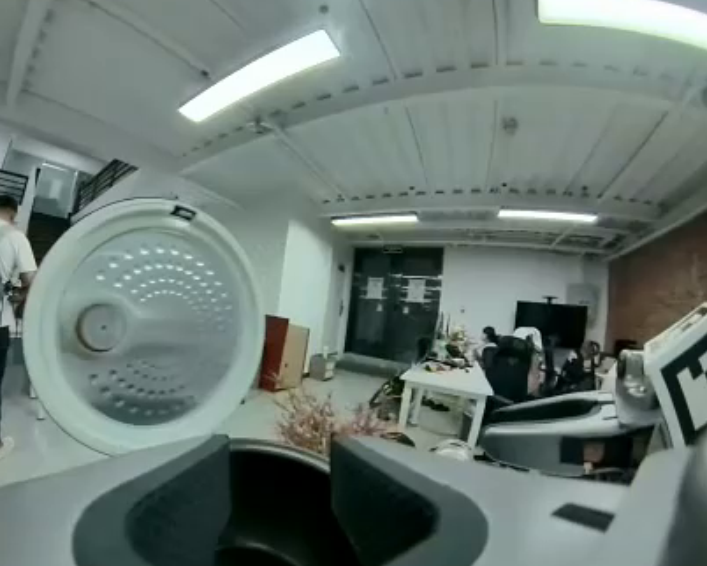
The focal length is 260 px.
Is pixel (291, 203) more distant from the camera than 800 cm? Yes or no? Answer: no
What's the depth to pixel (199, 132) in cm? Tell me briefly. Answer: About 226 cm.
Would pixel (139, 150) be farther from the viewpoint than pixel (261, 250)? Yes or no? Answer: no
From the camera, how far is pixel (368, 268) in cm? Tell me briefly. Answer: Around 545 cm.
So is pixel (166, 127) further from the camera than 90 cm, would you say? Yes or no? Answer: yes
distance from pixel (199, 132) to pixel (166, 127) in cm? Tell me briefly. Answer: Estimated: 36 cm.
